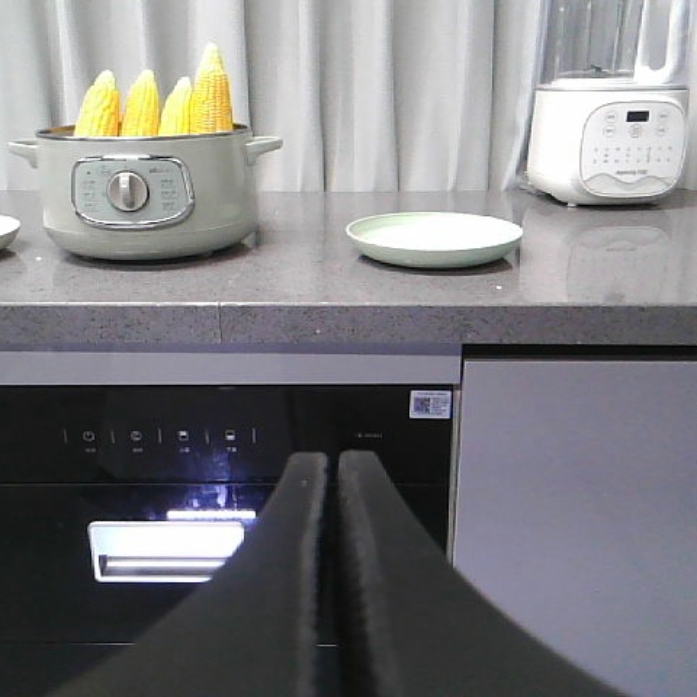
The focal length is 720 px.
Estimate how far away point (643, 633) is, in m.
0.795
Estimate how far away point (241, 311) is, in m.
0.661
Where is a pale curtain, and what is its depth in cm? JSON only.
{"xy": [378, 87], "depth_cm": 120.2}
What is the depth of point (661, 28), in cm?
102.5
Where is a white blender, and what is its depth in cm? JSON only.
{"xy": [607, 129], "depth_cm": 101.1}
